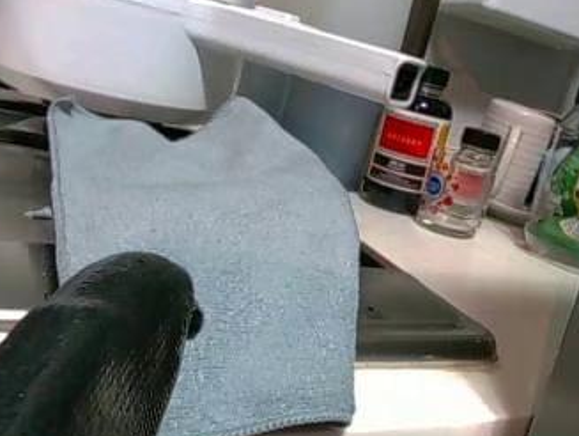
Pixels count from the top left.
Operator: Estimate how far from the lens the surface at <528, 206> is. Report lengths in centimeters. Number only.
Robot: 78.1
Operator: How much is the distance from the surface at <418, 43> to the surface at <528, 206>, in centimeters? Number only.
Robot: 21.9
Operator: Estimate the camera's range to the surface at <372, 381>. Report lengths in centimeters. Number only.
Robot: 30.6
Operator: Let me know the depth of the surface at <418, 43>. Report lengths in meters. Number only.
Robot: 0.743
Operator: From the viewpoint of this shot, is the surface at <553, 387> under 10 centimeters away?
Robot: No.
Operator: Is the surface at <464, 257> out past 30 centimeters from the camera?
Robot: Yes.
